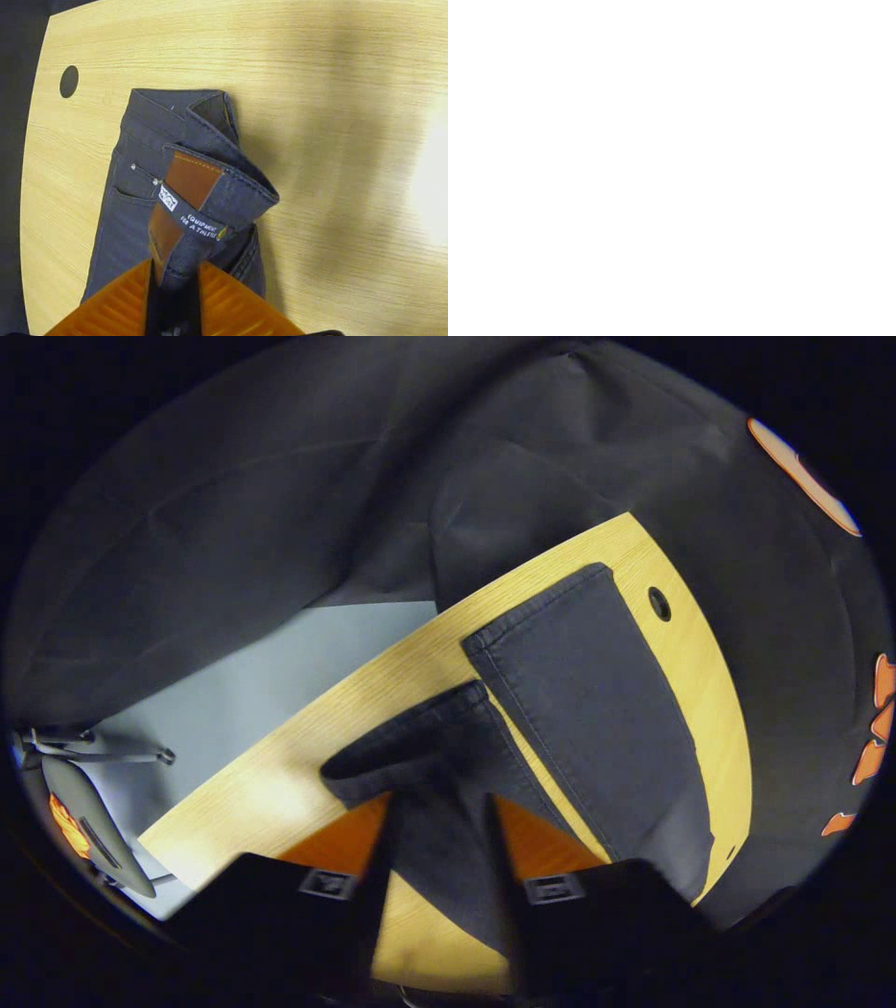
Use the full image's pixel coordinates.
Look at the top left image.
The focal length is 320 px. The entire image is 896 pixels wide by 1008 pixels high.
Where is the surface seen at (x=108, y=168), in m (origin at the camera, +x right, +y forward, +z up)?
(-0.149, 0.379, -0.003)

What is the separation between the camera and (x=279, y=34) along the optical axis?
0.260 meters

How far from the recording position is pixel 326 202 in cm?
24.6

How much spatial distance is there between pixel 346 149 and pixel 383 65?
0.085m

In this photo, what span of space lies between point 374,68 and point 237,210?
0.614ft

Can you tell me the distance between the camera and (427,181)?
204mm

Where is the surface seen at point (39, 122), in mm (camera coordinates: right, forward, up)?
(-325, 464, 86)

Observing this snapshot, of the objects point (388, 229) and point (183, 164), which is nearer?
point (183, 164)

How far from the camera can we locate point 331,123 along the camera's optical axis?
0.797ft

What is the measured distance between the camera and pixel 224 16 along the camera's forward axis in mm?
287

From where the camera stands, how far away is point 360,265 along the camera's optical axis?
0.755ft

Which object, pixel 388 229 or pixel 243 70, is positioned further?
pixel 243 70

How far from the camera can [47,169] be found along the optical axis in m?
0.454

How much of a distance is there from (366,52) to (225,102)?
13.8 cm

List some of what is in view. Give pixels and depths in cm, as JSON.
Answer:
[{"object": "waist", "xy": [204, 195], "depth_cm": 13.0}]

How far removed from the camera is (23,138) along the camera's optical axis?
0.481 metres

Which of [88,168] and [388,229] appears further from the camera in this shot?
[88,168]

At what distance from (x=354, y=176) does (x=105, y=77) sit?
338 millimetres
